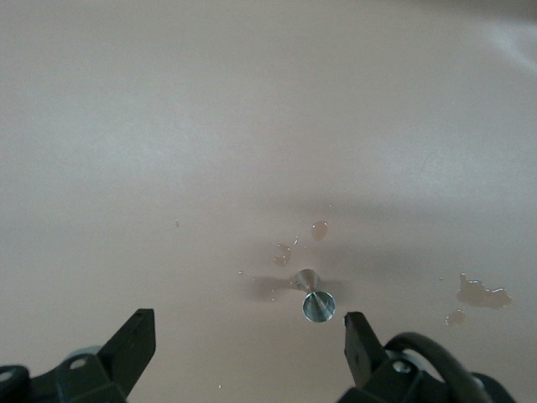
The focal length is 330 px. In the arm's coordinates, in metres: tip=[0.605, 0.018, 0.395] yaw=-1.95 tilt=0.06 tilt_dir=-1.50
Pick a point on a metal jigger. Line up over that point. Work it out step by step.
Metal jigger: at (320, 304)
Spot straight below the gripper: (252, 227)
Offset right in the picture: about 0.098 m
Offset up in the picture: about -0.105 m
Picture right, in the arm's axes = (cos(yaw), sin(yaw)) = (cos(-1.95), sin(-1.95)) = (-0.370, -0.929)
Picture up, in the arm's axes = (-sin(yaw), cos(yaw)) = (0.929, -0.370)
Move = offset right * picture right + offset up * picture up = 0.098 * (-0.370, -0.929) + (-0.105) * (0.929, -0.370) = (-0.134, -0.052) m
Target = tip + move = (0.605, 0.018) + (-0.134, -0.052) = (0.471, -0.034) m
Distance to move = sqrt((-0.134)^2 + (-0.052)^2) = 0.144 m
Lined up already (within 0.02 m)? 0.144 >= 0.02, so no
